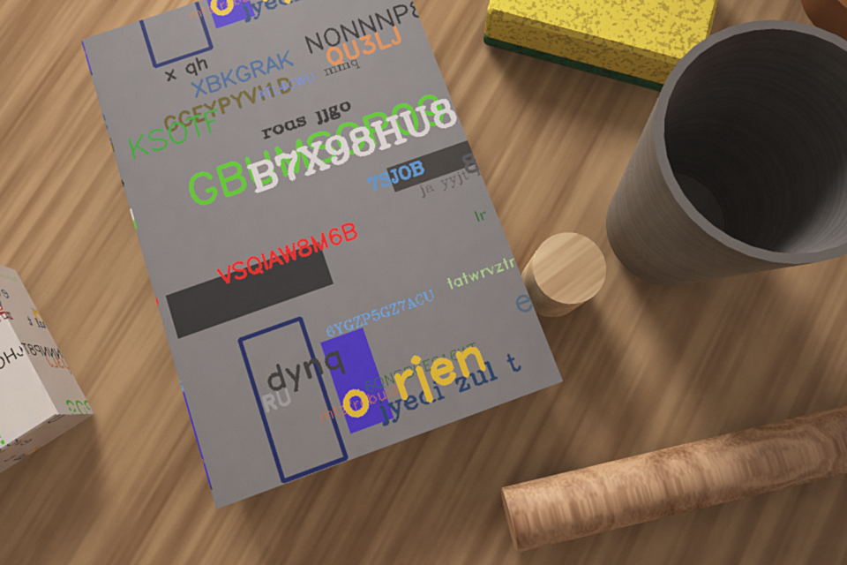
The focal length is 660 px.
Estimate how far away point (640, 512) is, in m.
0.25
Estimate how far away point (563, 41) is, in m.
0.29
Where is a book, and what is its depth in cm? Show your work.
Pixel: (311, 232)
Opposite edges: (149, 274), (473, 154)
Apparent span = √((473 - 149)² + (274 - 154)²) = 346 px
True span ≈ 13.8 cm
Depth = focal length · true span / apparent span = 660 · 13.8 / 346 = 26.3 cm
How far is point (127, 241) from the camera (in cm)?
29.6
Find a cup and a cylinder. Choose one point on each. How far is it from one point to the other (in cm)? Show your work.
Cup: pixel (739, 160), depth ≈ 26.7 cm
Cylinder: pixel (564, 274), depth ≈ 25.2 cm
Difference in the image plane ≈ 8.7 cm
Depth difference = 26.7 - 25.2 = 1.5 cm
Distance = √(difference in the image plane² + depth difference²) = √(8.7² + 1.5²) = 8.8 cm
